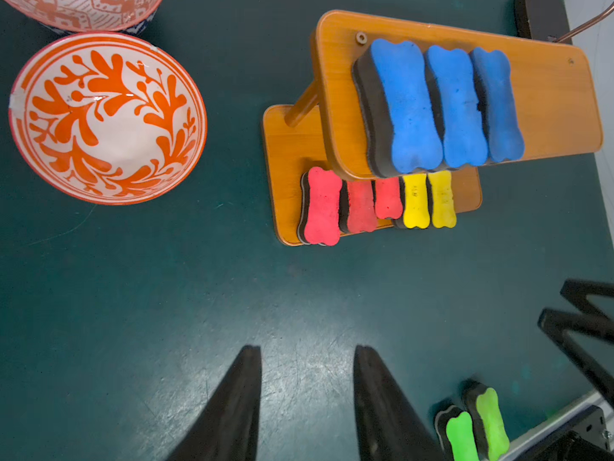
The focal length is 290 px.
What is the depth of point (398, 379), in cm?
32.1
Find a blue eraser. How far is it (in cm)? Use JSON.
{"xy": [451, 80], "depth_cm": 17.2}
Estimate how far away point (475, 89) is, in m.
0.185
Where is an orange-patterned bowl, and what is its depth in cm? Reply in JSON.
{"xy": [107, 109], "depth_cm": 22.9}
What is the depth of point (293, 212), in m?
0.288
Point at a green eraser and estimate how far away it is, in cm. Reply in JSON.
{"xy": [459, 425], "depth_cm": 32.2}
